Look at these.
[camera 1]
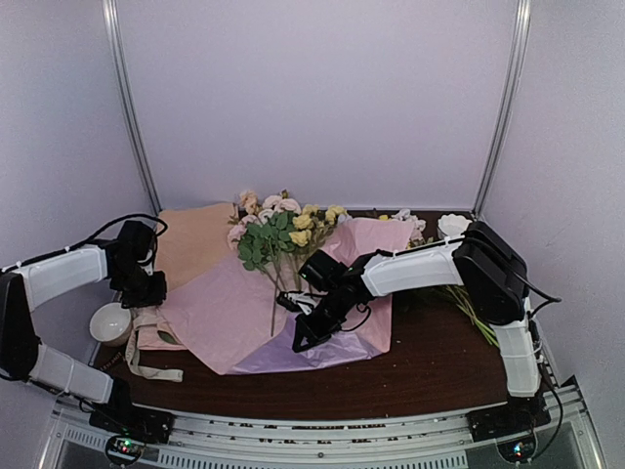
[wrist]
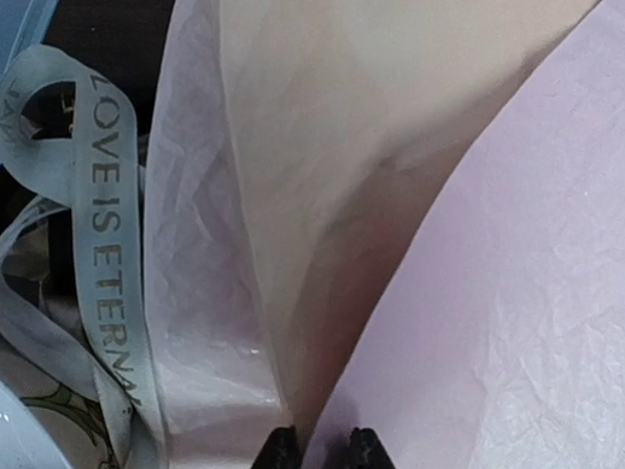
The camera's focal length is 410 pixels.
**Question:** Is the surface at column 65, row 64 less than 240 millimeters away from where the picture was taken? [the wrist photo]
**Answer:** yes

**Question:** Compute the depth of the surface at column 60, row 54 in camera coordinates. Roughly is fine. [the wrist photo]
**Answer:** 118 millimeters

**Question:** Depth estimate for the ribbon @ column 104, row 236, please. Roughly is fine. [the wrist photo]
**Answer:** 131 millimeters

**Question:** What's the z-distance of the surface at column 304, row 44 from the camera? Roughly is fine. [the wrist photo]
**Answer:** 145 millimeters

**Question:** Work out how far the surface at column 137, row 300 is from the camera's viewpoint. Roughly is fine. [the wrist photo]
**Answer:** 134 millimeters

